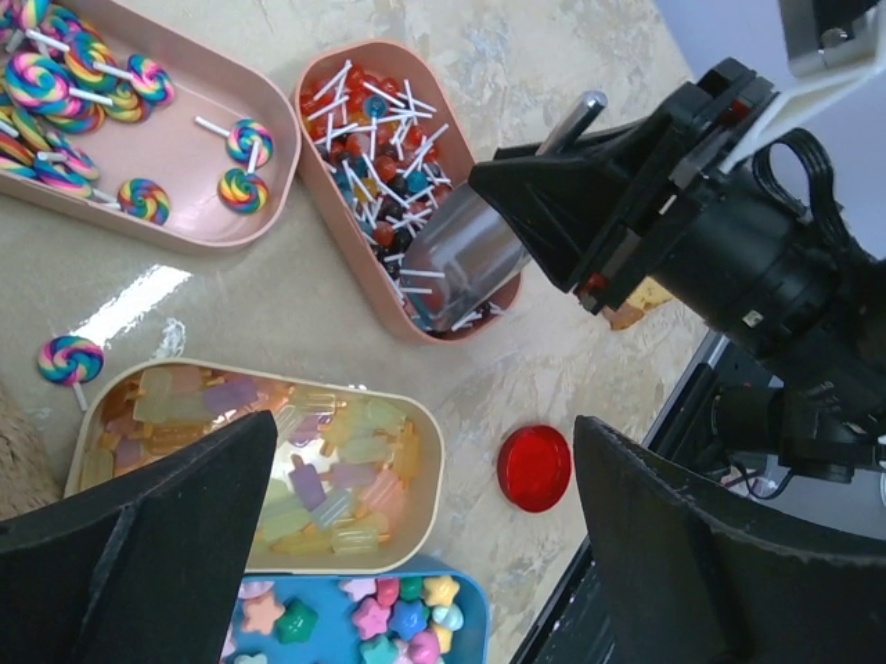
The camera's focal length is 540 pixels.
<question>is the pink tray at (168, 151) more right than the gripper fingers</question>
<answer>no</answer>
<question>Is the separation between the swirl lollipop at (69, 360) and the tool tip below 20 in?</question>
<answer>yes</answer>
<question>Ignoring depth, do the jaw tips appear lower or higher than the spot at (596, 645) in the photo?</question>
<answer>The jaw tips are higher in the photo.</answer>
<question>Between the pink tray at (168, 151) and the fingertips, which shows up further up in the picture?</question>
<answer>In the picture, the pink tray at (168, 151) appears further up.</answer>
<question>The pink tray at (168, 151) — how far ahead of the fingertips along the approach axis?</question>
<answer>19.6 cm more.</answer>
